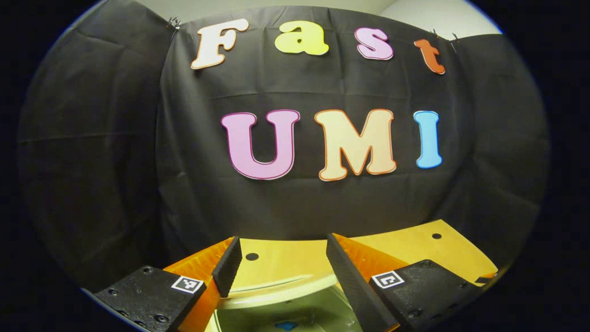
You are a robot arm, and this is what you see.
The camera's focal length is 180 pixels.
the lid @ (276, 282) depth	47.0 cm
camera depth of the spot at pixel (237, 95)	61.8 cm
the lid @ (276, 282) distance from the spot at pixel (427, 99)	102.9 cm
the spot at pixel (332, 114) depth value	64.0 cm
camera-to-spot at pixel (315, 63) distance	60.4 cm
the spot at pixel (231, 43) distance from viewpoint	56.6 cm
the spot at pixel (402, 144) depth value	65.2 cm
